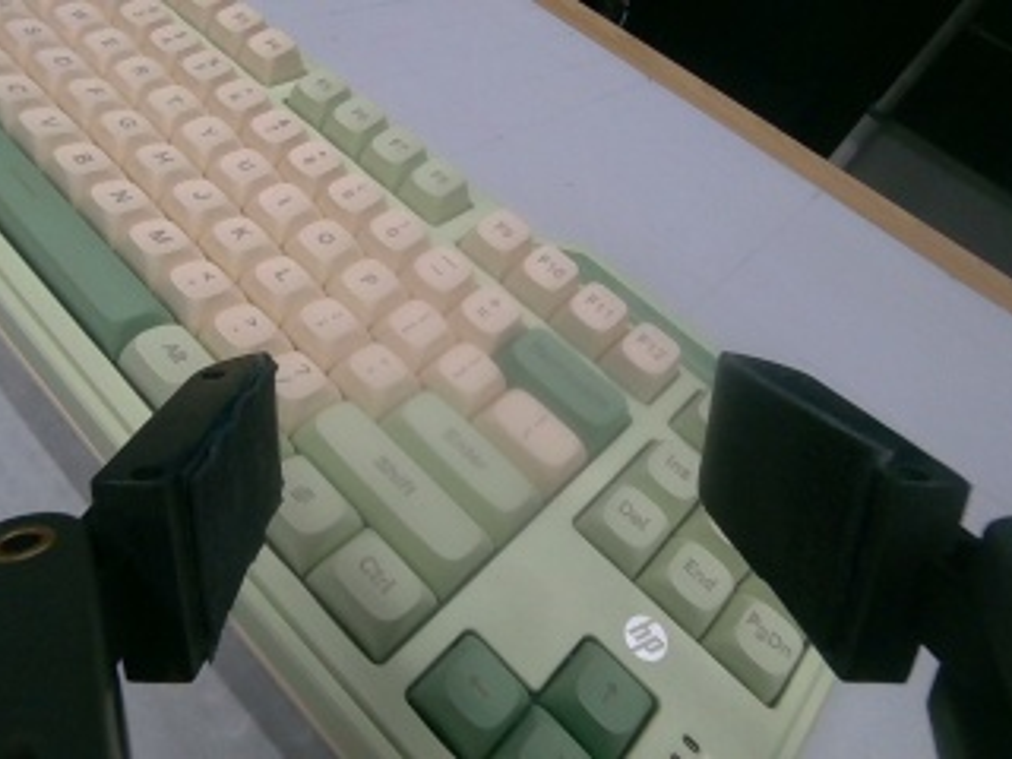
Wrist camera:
**In a list sorted by increasing x-coordinate, would an object exactly at the image centre come before or after the green space bar?**
after

**A curtain drawn across the picture starting from the right side would cover which first, the Ctrl key at pixel (x=368, y=586) or the green space bar?**
the Ctrl key

